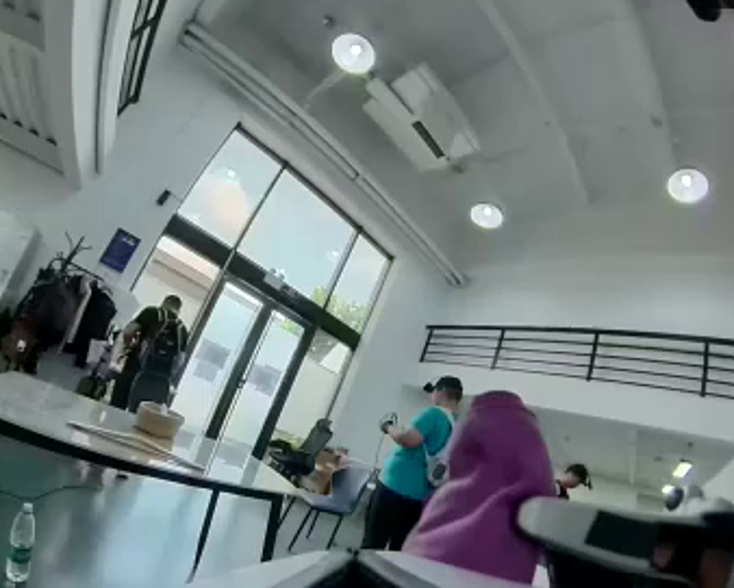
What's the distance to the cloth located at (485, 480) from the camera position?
The camera is 0.177 metres from the cloth located at (485, 480).
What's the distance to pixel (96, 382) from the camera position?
The camera is 2.762 metres from pixel (96, 382).
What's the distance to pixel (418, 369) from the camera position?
The camera is 6.033 metres from pixel (418, 369).
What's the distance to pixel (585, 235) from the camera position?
The camera is 5.479 metres from pixel (585, 235).
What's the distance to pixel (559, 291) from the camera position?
The camera is 5.243 metres from pixel (559, 291).
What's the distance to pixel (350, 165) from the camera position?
The camera is 5.259 metres from pixel (350, 165).
